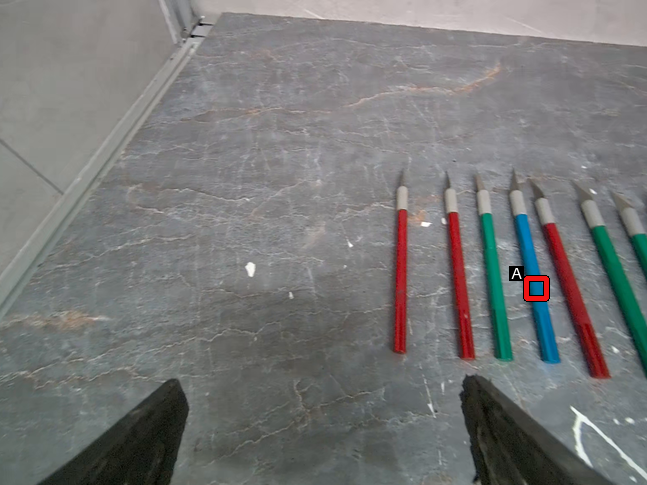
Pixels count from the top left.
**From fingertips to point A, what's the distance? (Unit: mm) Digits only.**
157

